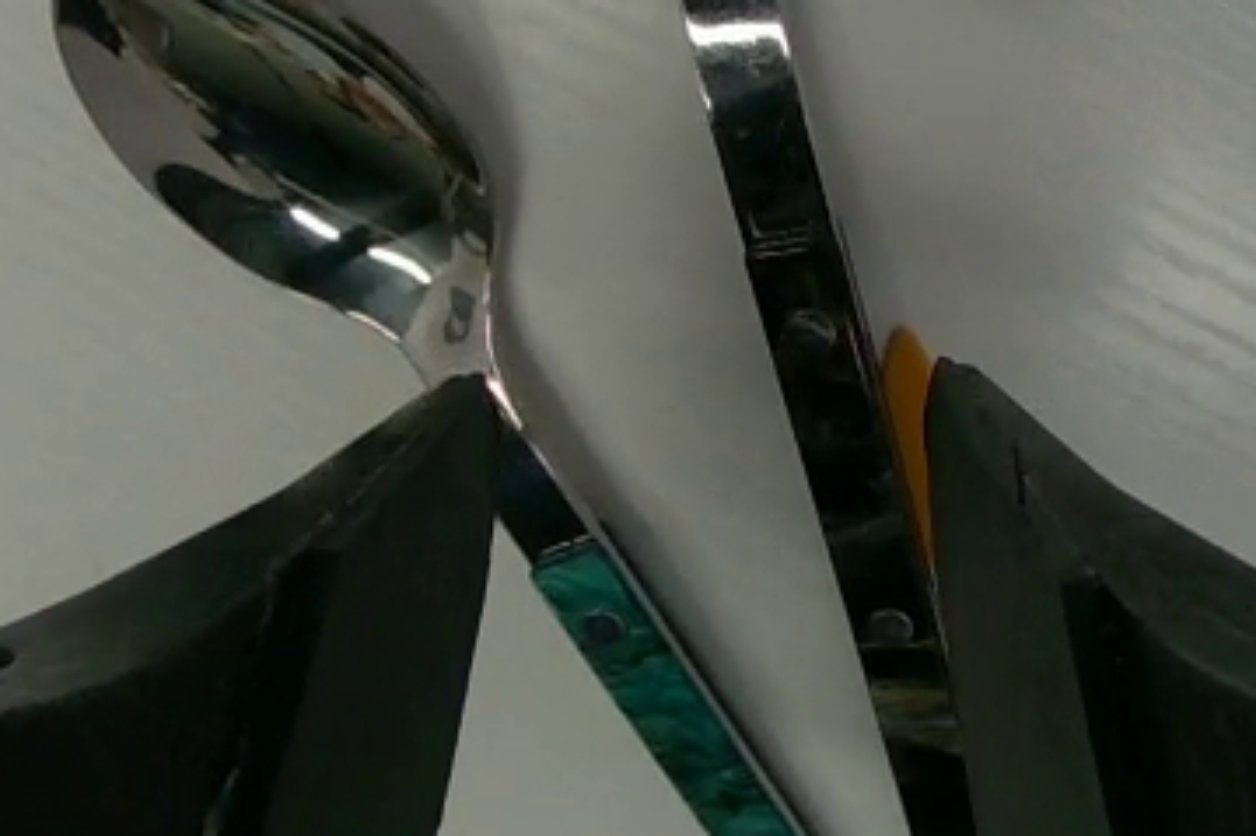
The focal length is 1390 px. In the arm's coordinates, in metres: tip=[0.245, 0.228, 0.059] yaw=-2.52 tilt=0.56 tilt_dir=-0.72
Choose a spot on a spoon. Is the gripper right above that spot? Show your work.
Spoon: at (281, 124)
Going straight down, the gripper lands at: (750, 299)
Error right in the picture ≈ -0.050 m
Error up in the picture ≈ 0.027 m
Picture right, in the arm's axes = (cos(yaw), sin(yaw)) = (cos(-2.52), sin(-2.52)) = (-0.813, -0.582)
Picture up, in the arm's axes = (-sin(yaw), cos(yaw)) = (0.582, -0.813)
Move = error right * picture right + error up * picture up = -0.050 * (-0.813, -0.582) + 0.027 * (0.582, -0.813) = (0.056, 0.007) m
Goal = tip + move = (0.245, 0.228) + (0.056, 0.007) = (0.301, 0.235) m
Length of the move = sqrt(0.056^2 + 0.007^2) = 0.056 m
Lined up (within 0.02 m)? 0.056 >= 0.02, so no
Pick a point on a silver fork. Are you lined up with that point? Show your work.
Silver fork: at (746, 36)
Going straight down, the gripper lands at: (750, 299)
Error right in the picture ≈ 0.000 m
Error up in the picture ≈ 0.033 m
Picture right, in the arm's axes = (cos(yaw), sin(yaw)) = (cos(-2.52), sin(-2.52)) = (-0.813, -0.582)
Picture up, in the arm's axes = (-sin(yaw), cos(yaw)) = (0.582, -0.813)
Move = error right * picture right + error up * picture up = 0.000 * (-0.813, -0.582) + 0.033 * (0.582, -0.813) = (0.019, -0.027) m
Goal = tip + move = (0.245, 0.228) + (0.019, -0.027) = (0.264, 0.201) m
Length of the move = sqrt(0.019^2 + (-0.027)^2) = 0.033 m
Lined up (within 0.02 m)? 0.033 >= 0.02, so no
